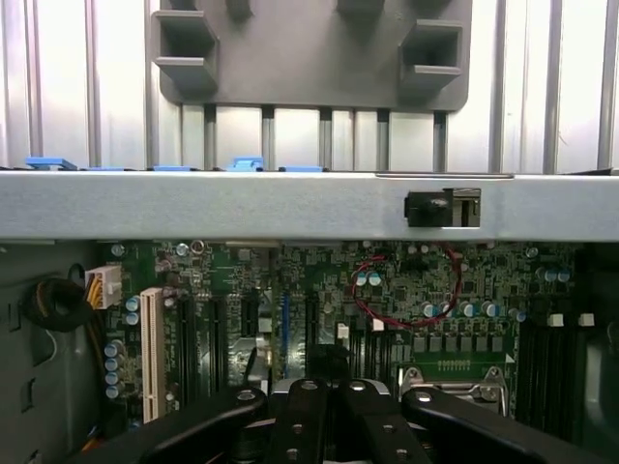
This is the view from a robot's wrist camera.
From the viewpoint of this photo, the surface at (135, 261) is 24.5 centimetres away.
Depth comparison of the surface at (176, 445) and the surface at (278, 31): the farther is the surface at (278, 31).
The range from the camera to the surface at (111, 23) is 25.5 centimetres.
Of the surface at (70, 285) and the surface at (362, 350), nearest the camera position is the surface at (70, 285).
